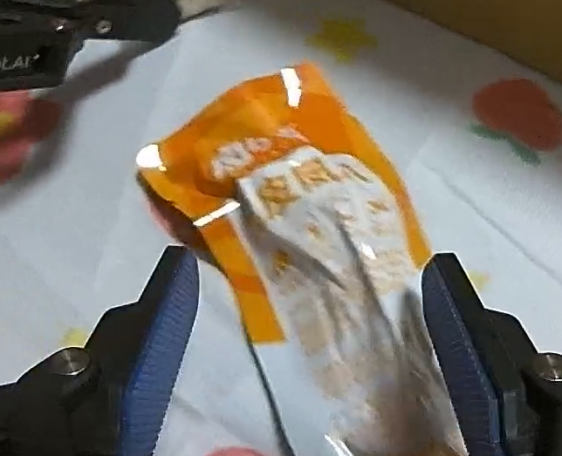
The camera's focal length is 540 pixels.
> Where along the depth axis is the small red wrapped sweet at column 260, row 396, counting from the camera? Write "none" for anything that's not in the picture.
none
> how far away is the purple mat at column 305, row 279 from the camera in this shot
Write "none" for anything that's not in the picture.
none
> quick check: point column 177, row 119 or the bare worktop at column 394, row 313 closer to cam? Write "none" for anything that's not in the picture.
none
